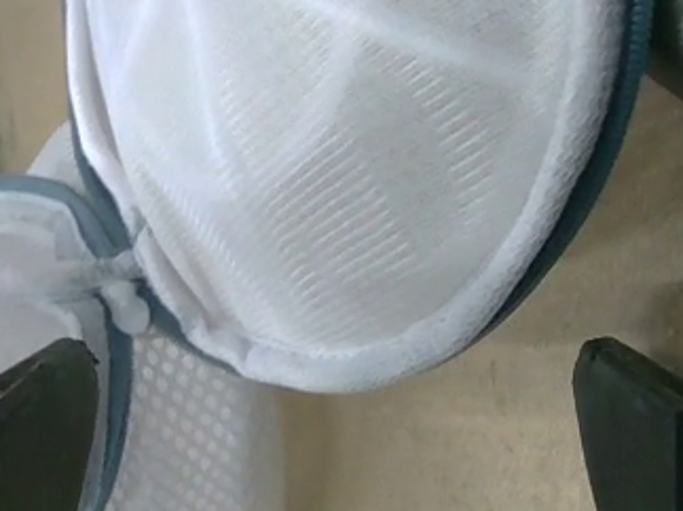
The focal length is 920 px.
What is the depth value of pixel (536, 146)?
0.115 meters
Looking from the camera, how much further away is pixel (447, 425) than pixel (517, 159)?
0.085 meters
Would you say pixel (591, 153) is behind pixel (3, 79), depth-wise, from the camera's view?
no
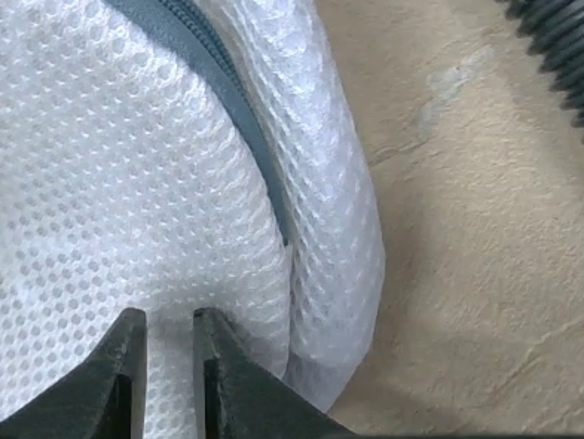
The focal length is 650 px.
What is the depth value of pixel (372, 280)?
0.132 meters
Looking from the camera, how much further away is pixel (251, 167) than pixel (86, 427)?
0.047 meters
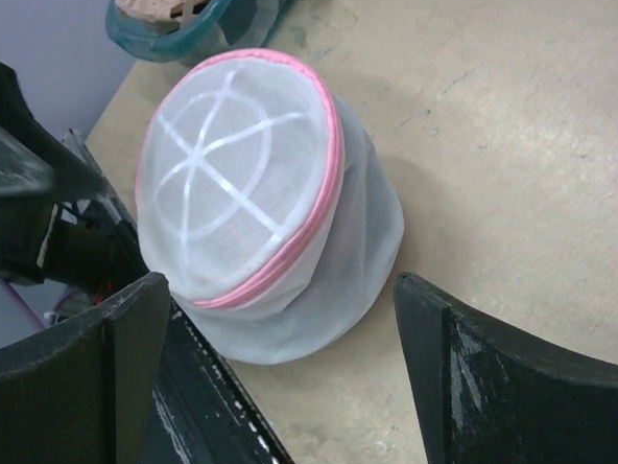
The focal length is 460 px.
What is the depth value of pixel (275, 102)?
0.241 meters
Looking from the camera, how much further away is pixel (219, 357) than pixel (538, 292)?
0.113 meters
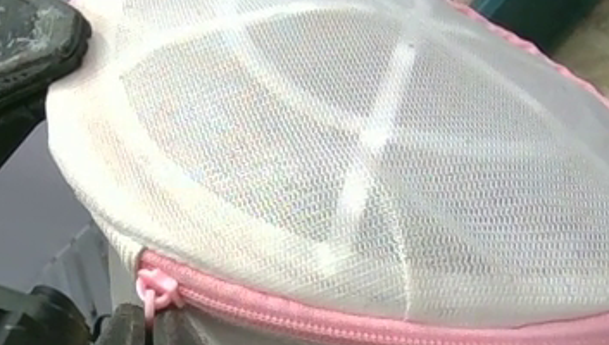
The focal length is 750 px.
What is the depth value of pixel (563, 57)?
0.510 meters
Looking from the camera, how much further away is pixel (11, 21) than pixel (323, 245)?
0.039 meters
